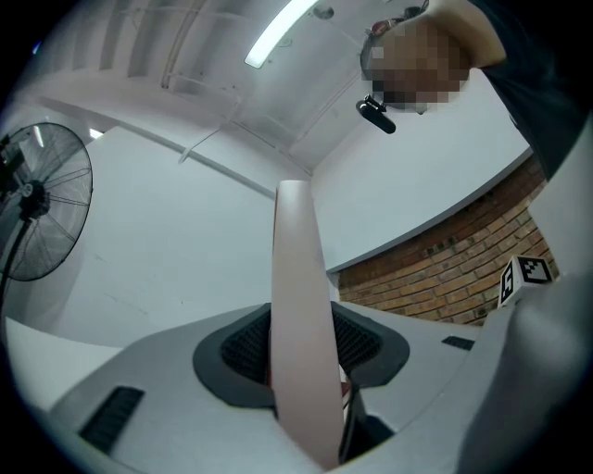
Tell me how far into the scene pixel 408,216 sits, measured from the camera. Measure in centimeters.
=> 69.6 cm or so.
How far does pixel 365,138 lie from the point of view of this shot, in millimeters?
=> About 1289 mm from the camera.
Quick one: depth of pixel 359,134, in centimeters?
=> Depth: 140.2 cm.
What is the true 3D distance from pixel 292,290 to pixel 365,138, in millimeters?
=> The distance is about 1815 mm.
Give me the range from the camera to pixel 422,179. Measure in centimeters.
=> It's about 66.8 cm away.
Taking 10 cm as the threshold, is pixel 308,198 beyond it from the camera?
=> yes
